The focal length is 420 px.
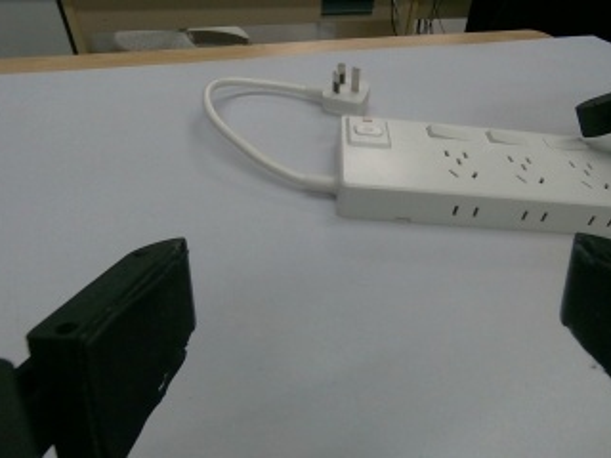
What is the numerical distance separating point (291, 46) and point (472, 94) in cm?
23.4

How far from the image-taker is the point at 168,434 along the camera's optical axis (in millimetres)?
157

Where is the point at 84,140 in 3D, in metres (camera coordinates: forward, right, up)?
(0.299, -0.153, 0.062)

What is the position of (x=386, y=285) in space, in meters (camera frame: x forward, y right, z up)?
(0.215, 0.043, -0.030)

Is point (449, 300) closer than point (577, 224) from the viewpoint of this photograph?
Yes

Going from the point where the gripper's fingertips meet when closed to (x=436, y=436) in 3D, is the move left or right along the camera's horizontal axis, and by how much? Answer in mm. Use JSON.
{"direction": "right", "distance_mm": 34}

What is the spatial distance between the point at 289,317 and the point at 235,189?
0.340ft

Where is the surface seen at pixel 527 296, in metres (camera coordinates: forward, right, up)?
(0.213, 0.119, -0.036)

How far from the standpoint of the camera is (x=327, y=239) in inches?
9.40

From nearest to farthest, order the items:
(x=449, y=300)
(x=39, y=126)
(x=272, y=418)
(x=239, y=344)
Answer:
1. (x=272, y=418)
2. (x=239, y=344)
3. (x=449, y=300)
4. (x=39, y=126)

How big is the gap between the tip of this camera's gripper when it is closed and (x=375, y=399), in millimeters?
86

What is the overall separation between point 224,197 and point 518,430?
197 mm

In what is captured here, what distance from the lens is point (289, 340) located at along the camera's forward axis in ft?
0.62

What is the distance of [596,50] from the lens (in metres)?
0.54

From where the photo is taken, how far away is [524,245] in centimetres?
24.3

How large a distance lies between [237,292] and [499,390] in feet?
0.42

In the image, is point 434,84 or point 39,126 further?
point 434,84

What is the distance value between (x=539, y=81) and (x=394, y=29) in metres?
1.19

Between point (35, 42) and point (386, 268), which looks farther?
point (35, 42)

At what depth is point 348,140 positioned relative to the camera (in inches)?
10.73

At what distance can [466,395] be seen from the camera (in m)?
0.17

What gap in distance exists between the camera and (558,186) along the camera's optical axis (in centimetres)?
24.9

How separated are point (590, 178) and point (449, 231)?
0.10 m

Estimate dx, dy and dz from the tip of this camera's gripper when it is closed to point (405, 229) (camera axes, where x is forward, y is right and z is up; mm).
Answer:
(135, 43, 7)

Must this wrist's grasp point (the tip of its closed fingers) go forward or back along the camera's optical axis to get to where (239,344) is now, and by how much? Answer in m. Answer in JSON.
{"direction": "forward", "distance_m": 0.074}

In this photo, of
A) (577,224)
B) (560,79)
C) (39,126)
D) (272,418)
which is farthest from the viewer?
(560,79)

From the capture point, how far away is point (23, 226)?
0.23m
